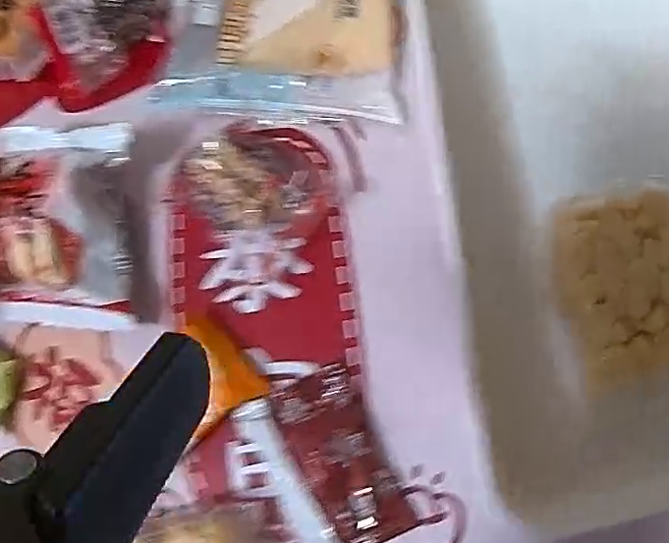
Less than 72 centimeters between the lens and the spot at column 541, row 68? True or false?
True

Checking: how far is the spot at column 582, row 462 from my camera right now?
24.9 centimeters

Which object lies further away from the lens, the spot at column 519, row 301 or the spot at column 112, row 82?
The spot at column 112, row 82

I'd like the distance from the camera to the spot at column 280, row 244.
30.7 centimeters

How much distance separates the camera from the spot at column 1, row 285?
28.9 centimeters

How far off is the spot at column 397, row 383 from whoever took this picture?
27.7 centimeters

distance from the spot at column 397, row 383 to the spot at column 280, row 244?
9.1 centimeters

